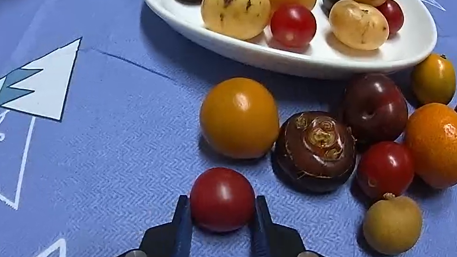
(1) In the image, which direction should the small red tomato at (222, 205) be nudged to increase its distance from the longan, left or right?
Solution: Left
(2) If the longan started tipping sideways toward the small red tomato at (222, 205), which side of the longan, right or left as the camera sees it, would need a brace?
Solution: Left
(3) If something were placed exactly halfway between the orange-yellow tomato at (239, 118) and the large mandarin at (441, 144), would it appear to the left of the orange-yellow tomato at (239, 118)?
Solution: No
(4) Which would survive longer if the image were gradually cropped from the left: the large mandarin at (441, 144) or the orange-yellow tomato at (239, 118)?
Solution: The large mandarin
